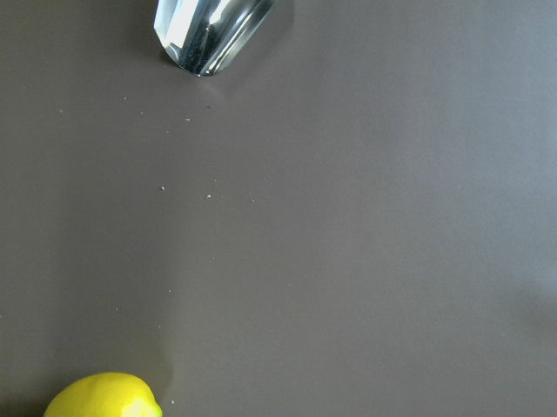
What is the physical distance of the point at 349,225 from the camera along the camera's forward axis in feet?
1.16

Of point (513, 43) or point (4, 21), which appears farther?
point (513, 43)

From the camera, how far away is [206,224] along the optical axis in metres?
0.35

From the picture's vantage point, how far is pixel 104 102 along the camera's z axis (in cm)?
34.2

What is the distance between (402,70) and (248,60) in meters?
0.14

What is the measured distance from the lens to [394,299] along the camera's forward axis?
355mm

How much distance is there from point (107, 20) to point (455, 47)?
0.31 meters

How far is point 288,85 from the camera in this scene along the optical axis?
0.35 metres

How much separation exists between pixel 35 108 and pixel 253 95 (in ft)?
0.60

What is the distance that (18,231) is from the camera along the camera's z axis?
336 millimetres

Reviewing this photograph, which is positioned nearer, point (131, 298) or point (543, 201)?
point (131, 298)

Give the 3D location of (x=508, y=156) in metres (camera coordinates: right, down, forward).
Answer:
(0.207, -0.046, 0.363)

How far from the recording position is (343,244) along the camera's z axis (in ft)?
1.16

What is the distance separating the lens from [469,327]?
14.11 inches

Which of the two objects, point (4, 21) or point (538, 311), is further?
point (538, 311)

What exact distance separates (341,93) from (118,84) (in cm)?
19.2

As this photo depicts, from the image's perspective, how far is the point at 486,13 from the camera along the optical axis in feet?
1.19

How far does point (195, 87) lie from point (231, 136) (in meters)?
0.05

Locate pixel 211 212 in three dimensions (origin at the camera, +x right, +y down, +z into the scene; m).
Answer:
(-0.059, 0.004, 0.346)

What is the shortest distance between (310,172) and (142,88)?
161mm

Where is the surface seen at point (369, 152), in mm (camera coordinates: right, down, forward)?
(79, -48, 355)
